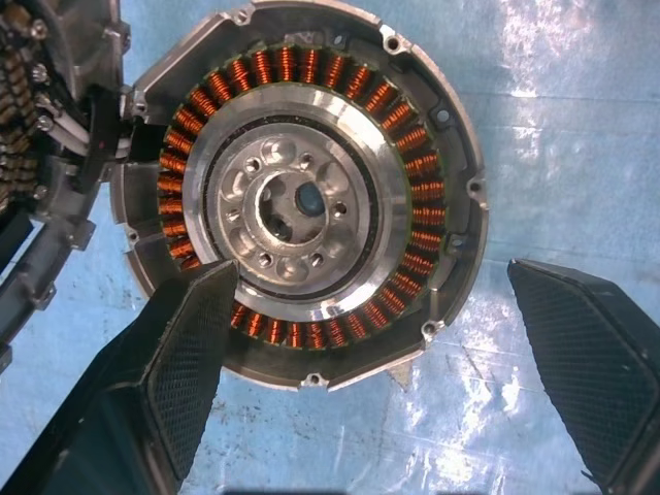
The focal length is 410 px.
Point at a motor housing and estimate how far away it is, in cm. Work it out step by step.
Location: (310, 197)
Opposite edges: (167, 55), (440, 328)
Apparent size = sqrt((440 - 167)^2 + (328 - 55)^2) = 386 px
Real size ≈ 9.2 cm
Depth = focal length * real size / apparent size = 410 * 9.2 / 386 = 9.8 cm
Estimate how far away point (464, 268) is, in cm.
9.5
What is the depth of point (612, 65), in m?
0.10
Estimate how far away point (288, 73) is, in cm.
9.4
